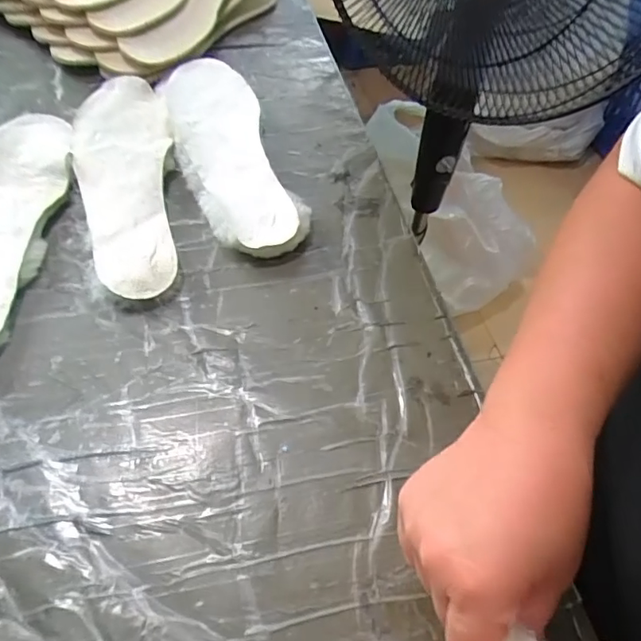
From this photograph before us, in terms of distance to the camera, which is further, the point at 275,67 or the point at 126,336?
the point at 275,67

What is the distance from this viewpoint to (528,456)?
0.802 ft

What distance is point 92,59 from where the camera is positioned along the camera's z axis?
1.900 feet

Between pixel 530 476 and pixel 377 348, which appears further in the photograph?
pixel 377 348

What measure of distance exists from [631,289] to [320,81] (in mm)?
465

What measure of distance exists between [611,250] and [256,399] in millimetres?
255

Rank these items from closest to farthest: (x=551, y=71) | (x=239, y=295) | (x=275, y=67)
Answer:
1. (x=239, y=295)
2. (x=551, y=71)
3. (x=275, y=67)

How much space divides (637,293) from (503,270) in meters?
1.173

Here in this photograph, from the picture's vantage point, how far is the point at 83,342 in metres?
0.426

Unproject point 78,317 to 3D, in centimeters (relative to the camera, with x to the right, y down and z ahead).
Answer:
(-19.4, -0.2, 43.7)

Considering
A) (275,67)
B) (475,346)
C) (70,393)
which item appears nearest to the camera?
(70,393)

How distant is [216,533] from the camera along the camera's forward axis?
35.9 centimetres

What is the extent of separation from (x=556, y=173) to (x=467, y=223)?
26.29 inches

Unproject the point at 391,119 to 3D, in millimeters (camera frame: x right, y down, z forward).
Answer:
(171, -484, 1318)

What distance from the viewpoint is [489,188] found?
1.397 m

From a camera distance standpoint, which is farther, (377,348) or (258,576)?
(377,348)

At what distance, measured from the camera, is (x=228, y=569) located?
0.347 m

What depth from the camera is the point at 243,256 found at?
0.481 metres

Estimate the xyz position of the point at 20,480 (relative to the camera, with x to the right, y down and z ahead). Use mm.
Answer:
(-199, 106, 363)

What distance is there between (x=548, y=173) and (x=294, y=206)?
5.214 feet

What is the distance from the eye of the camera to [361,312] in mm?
460

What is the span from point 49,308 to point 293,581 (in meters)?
0.281

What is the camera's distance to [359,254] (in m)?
0.495
